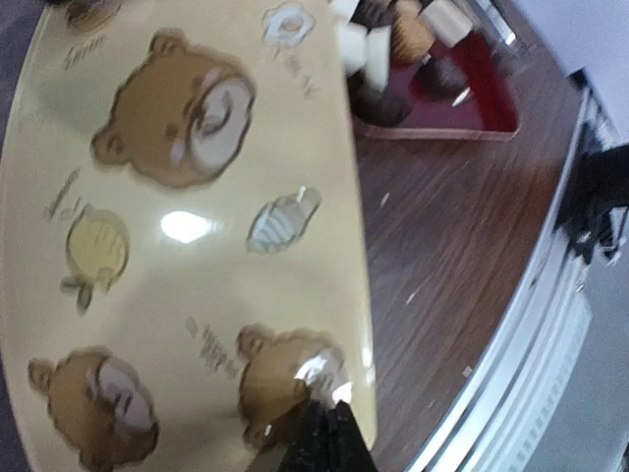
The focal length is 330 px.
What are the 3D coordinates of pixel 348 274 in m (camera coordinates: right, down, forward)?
(0.008, 0.009, 0.101)

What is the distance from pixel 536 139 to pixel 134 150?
313 mm

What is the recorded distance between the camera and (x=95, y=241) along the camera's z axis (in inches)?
3.00

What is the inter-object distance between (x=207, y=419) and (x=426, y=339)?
0.13m

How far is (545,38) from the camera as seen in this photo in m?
0.33

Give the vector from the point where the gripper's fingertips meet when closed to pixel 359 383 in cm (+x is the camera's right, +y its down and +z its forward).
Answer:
(1.0, -1.0, 0.4)

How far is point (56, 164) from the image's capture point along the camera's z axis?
72mm

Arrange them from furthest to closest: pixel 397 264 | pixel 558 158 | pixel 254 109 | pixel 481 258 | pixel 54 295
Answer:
1. pixel 558 158
2. pixel 481 258
3. pixel 397 264
4. pixel 254 109
5. pixel 54 295

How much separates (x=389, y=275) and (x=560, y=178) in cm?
23.4

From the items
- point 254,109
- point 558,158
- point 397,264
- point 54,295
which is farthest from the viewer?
point 558,158

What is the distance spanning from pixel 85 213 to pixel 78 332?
0.107 feet

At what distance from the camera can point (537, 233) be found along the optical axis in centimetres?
23.2

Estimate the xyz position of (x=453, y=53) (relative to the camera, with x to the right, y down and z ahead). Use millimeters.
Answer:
(102, -151, 216)

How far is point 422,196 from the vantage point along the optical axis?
0.18 metres

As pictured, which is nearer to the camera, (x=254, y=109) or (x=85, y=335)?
(x=85, y=335)

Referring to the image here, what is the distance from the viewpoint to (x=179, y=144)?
88mm

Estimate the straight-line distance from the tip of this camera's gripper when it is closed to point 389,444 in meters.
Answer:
0.09

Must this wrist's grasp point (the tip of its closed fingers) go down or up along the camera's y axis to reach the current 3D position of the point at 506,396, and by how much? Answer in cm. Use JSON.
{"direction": "down", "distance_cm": 5.6}

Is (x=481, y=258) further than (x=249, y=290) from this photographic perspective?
Yes

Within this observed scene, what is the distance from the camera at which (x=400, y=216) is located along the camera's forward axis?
177 mm

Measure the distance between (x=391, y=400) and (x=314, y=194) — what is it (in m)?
0.12

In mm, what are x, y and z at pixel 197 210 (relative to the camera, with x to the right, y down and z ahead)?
(-35, -10, 88)

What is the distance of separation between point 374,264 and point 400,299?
2.4cm

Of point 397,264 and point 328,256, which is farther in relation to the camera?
point 397,264

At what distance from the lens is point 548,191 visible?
0.819 ft

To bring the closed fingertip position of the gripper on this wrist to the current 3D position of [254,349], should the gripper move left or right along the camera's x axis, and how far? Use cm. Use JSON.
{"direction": "left", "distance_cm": 2.0}

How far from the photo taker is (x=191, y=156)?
0.293 feet
